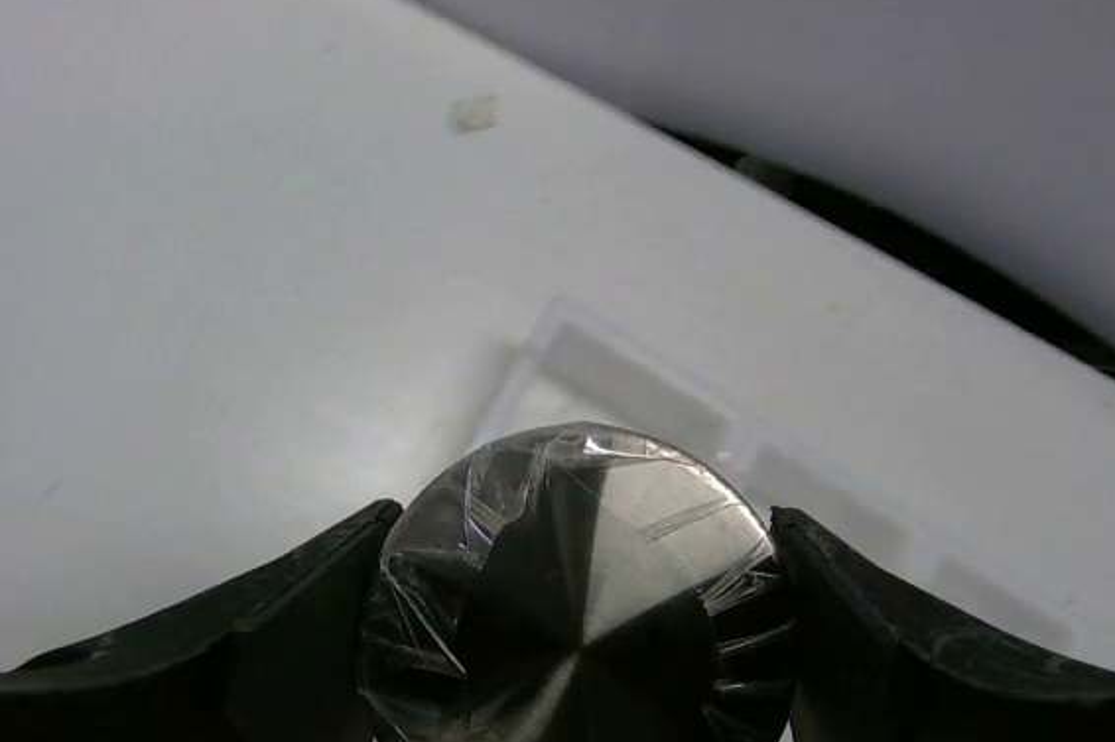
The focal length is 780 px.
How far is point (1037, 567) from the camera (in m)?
0.531
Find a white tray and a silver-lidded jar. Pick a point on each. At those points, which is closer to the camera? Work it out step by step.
White tray: at (651, 367), depth ≈ 47.1 cm
Silver-lidded jar: at (574, 711), depth ≈ 10.9 cm
Depths: 10.9 < 47.1
Closer to the camera: silver-lidded jar
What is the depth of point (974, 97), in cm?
44.4
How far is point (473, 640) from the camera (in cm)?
11.1
